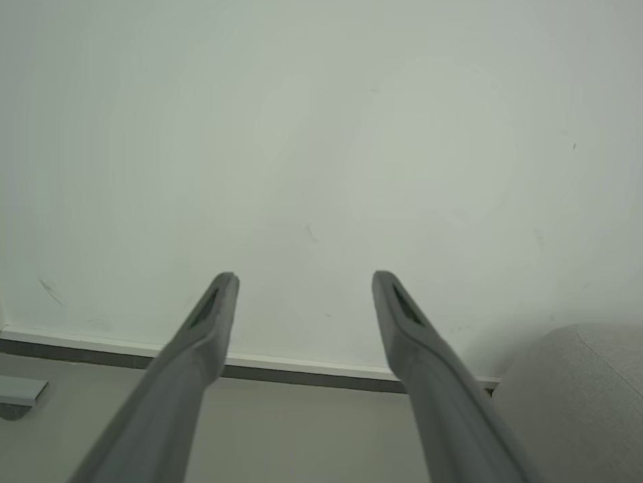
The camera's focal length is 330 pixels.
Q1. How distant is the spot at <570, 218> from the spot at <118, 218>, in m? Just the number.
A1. 0.806

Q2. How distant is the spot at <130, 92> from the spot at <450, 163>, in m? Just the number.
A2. 0.506

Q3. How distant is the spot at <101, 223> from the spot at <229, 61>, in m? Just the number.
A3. 0.341

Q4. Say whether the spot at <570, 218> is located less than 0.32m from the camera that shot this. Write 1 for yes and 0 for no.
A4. 0

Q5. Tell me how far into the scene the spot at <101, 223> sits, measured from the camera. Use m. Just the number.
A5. 0.534

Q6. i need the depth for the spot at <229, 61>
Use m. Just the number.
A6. 0.463

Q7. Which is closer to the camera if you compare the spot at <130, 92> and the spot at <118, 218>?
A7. spot at <130, 92>

